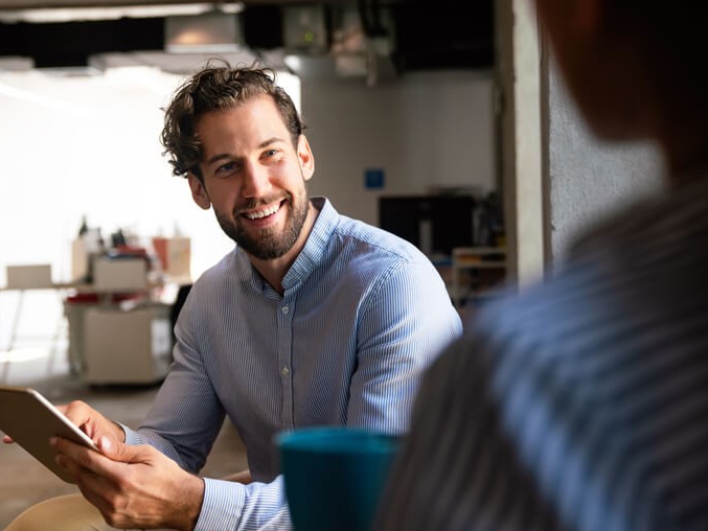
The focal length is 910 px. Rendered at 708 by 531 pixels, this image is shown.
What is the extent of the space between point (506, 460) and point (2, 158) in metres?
12.5

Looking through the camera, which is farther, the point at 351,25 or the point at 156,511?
the point at 351,25

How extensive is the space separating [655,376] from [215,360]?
5.22 ft

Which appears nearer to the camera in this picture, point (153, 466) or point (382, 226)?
point (153, 466)

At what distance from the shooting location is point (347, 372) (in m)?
1.71

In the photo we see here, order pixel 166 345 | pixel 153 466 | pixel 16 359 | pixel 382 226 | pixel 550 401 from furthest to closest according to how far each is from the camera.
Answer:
pixel 16 359 → pixel 166 345 → pixel 382 226 → pixel 153 466 → pixel 550 401

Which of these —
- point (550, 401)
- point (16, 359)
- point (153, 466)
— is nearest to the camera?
point (550, 401)

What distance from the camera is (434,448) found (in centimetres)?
35

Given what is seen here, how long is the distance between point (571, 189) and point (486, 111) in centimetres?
804

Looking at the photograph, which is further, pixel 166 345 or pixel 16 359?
pixel 16 359

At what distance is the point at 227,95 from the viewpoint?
6.24 feet

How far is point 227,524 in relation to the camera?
4.77 feet

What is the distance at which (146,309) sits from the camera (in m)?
7.38

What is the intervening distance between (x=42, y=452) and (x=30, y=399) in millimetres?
244

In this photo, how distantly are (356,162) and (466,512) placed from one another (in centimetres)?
941

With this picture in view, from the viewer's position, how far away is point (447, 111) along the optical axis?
993cm

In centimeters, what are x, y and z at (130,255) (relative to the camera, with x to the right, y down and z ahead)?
(-184, -8, 745)

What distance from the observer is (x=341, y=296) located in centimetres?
175

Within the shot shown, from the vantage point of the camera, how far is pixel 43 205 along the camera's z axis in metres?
11.9

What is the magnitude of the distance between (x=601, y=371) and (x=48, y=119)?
490 inches

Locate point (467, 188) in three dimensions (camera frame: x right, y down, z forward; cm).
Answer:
(96, -65, 765)

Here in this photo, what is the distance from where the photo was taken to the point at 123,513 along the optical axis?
1.39 meters

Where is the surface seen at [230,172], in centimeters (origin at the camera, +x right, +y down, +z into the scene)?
(-26, -19, 190)
